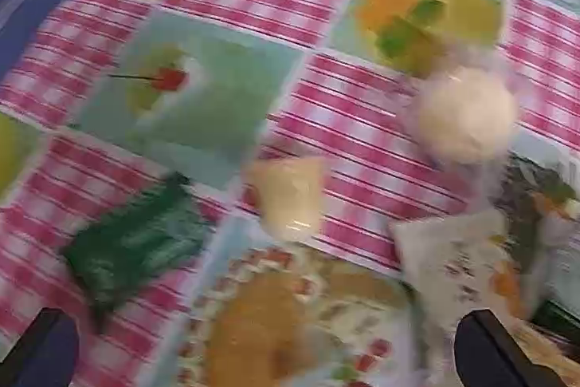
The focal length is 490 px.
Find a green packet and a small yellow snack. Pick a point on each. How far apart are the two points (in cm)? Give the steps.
Green packet: pixel (139, 246), depth ≈ 22.7 cm
Small yellow snack: pixel (290, 194), depth ≈ 23.1 cm
Offset across the image ≈ 7.6 cm
Depth offset = 23.1 - 22.7 = 0.4 cm
Straight-line distance = √(offset across the image² + depth offset²) = √(7.6² + 0.4²) = 7.6 cm
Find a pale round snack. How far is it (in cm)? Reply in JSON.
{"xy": [465, 114], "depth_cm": 24.3}
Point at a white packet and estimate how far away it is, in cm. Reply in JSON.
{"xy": [457, 278], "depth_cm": 22.2}
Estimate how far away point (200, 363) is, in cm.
22.4
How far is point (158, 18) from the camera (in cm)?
33.4
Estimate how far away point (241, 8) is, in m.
0.338
